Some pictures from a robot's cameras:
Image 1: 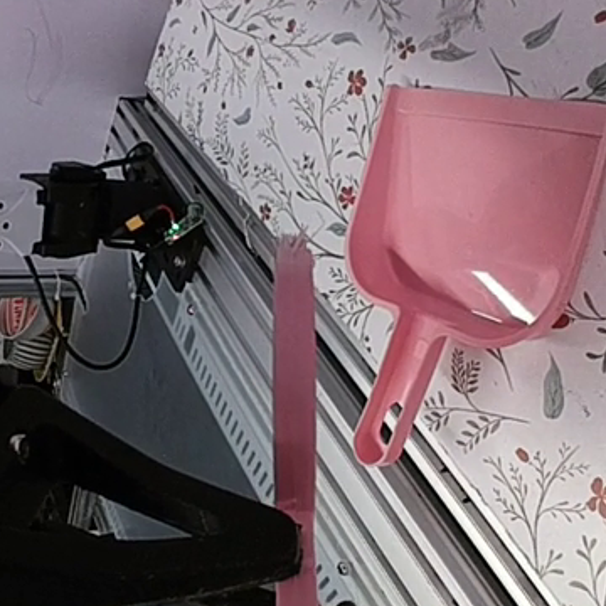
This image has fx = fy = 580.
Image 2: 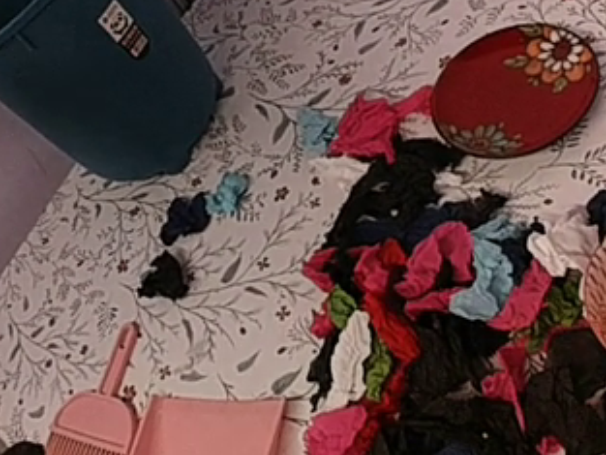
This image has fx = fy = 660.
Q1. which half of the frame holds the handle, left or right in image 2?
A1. left

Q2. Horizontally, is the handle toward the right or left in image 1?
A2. right

